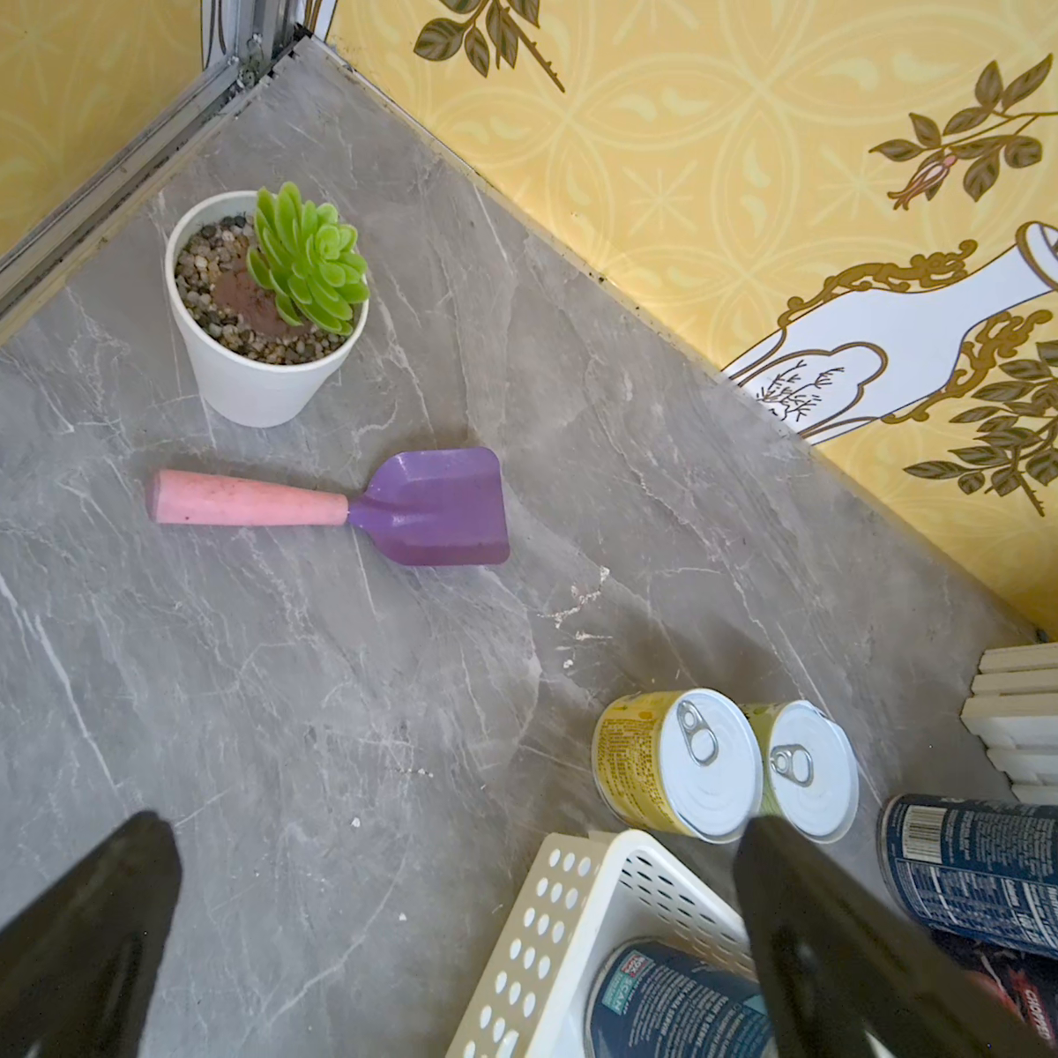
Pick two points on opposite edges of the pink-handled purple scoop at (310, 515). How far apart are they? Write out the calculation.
Real size ≈ 19.2 cm
Opposite edges: (166, 524), (503, 504)
Size in pixels = sqrt((503 - 166)^2 + (524 - 504)^2) = 338 px
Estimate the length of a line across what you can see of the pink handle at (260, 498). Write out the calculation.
Real size ≈ 10.1 cm
Opposite edges: (150, 496), (347, 501)
Size in pixels = sqrt((347 - 150)^2 + (501 - 496)^2) = 197 px
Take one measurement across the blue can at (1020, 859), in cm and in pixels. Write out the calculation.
Real size ≈ 8.8 cm
Opposite edges: (1000, 945), (1034, 805)
Size in pixels = sqrt((1034 - 1000)^2 + (945 - 805)^2) = 144 px
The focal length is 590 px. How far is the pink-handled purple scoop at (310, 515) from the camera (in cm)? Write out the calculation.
Distance from the camera = focal length * real size / size in pixels = 590 * 19.2 / 338 = 33.5 cm
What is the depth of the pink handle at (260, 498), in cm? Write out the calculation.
Distance from the camera = focal length * real size / size in pixels = 590 * 10.1 / 197 = 30.2 cm
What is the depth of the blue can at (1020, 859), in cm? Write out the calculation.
Distance from the camera = focal length * real size / size in pixels = 590 * 8.8 / 144 = 36.1 cm
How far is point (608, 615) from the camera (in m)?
0.408
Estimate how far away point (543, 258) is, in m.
0.483
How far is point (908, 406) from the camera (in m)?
0.509
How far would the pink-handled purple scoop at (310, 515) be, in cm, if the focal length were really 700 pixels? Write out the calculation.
Distance from the camera = focal length * real size / size in pixels = 700 * 19.2 / 338 = 39.8 cm
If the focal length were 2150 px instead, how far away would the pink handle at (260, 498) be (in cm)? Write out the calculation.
Distance from the camera = focal length * real size / size in pixels = 2150 * 10.1 / 197 = 110.2 cm
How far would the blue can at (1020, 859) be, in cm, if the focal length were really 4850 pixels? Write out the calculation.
Distance from the camera = focal length * real size / size in pixels = 4850 * 8.8 / 144 = 296.4 cm
